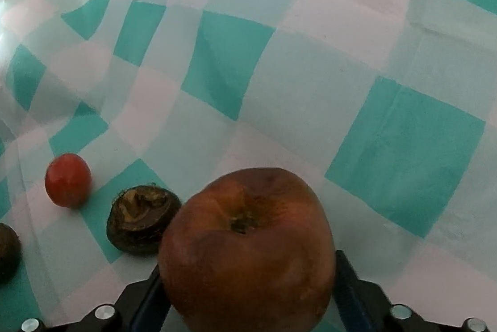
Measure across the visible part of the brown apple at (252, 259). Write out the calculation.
Actual size ≈ 5.8 cm
Opposite edges: (163, 287), (332, 236)
Size in pixels = √((332 − 163)² + (287 − 236)²) = 177 px
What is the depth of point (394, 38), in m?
0.099
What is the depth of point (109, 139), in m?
0.188
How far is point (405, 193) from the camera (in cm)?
10.2
